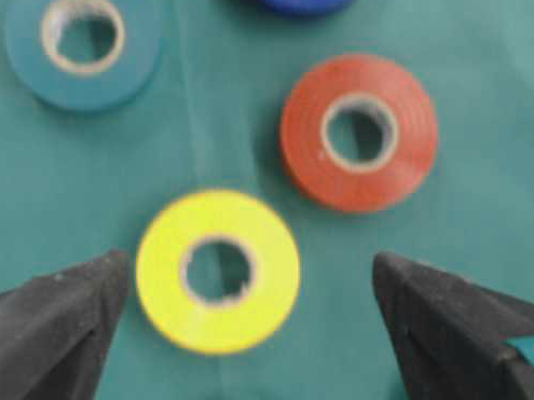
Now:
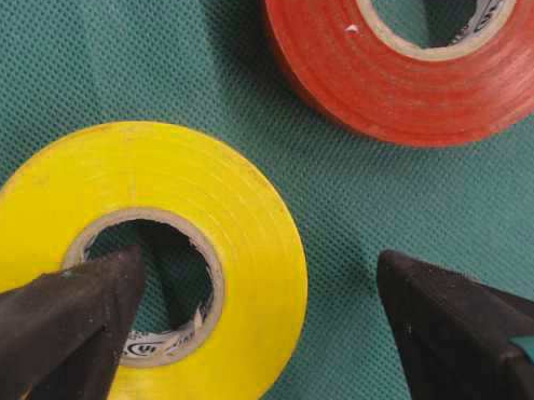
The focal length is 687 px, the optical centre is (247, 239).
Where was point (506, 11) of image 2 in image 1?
[393, 149]
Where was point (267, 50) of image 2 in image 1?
[281, 163]
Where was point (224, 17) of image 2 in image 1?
[261, 147]
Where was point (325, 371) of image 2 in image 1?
[306, 328]
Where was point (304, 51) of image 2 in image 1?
[300, 163]
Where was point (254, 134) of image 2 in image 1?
[273, 203]
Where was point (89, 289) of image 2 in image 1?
on the gripper
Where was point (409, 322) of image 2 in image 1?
on the gripper
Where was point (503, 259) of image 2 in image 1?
hidden
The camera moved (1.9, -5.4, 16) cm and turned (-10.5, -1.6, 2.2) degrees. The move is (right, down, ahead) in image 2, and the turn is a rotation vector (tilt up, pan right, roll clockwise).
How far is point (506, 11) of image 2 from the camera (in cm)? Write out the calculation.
Same point in image 1: (393, 149)
Lens distortion: small
Without the rotation = (393, 149) rotated by (10.5, 1.6, -2.2) degrees = (414, 9)
Disparity in x = 414 - 506 = -92 px
Pixels from centre = 414 - 247 = 167 px
Depth = (focal length * move right - pixels from centre * move ahead) / disparity = (687 * 1.9 - 167 * 16) / (-92) = (1305.3 - 2672) / (-92) = -1366.7 / (-92) = 14.9 cm
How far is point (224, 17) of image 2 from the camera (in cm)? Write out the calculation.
Same point in image 1: (261, 147)
Lens distortion: small
Without the rotation = (261, 147) rotated by (10.5, 1.6, -2.2) degrees = (275, 13)
Disparity in x = 275 - 224 = 51 px
Pixels from centre = 275 - 247 = 28 px
Depth = (focal length * move right - pixels from centre * move ahead) / disparity = (687 * 1.9 - 28 * 16) / 51 = (1305.3 - 448) / 51 = 857.3 / 51 = 16.8 cm
